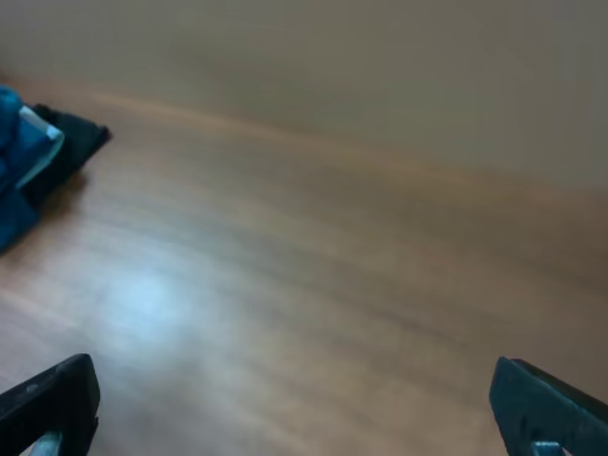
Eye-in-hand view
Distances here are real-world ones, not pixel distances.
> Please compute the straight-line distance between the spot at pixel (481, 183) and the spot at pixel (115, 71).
around 59.5 centimeters
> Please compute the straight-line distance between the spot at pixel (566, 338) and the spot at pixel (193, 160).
around 51.5 centimeters
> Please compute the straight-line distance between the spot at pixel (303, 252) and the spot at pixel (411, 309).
around 14.0 centimeters
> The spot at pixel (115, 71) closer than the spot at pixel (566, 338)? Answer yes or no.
no
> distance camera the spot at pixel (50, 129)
around 62.1 centimeters
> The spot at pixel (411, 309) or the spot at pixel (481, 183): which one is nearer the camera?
the spot at pixel (411, 309)
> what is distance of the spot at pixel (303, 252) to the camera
around 49.3 centimeters
